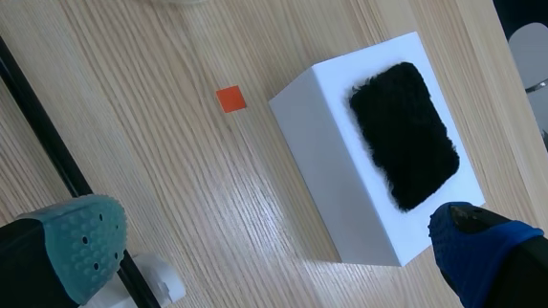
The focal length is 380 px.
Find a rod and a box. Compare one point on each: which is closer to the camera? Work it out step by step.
Rod: at (24, 95), depth ≈ 22.7 cm
Box: at (370, 232), depth ≈ 27.8 cm
Comparison: 22.7 < 27.8
Closer to the camera: rod
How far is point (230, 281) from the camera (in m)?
0.288
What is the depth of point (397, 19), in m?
0.392
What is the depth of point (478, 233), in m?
0.090
